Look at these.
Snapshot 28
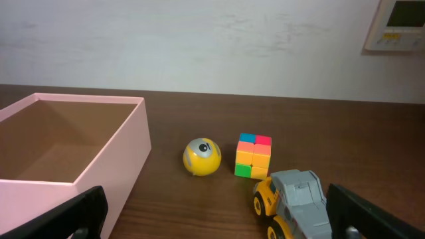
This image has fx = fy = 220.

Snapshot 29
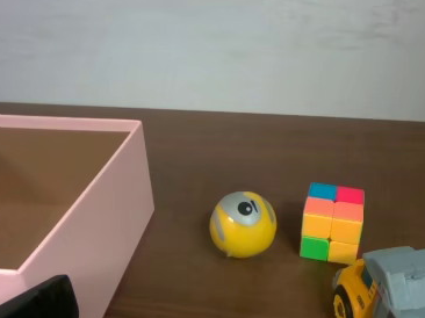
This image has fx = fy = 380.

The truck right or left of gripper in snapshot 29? Right
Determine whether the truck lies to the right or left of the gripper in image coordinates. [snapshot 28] Right
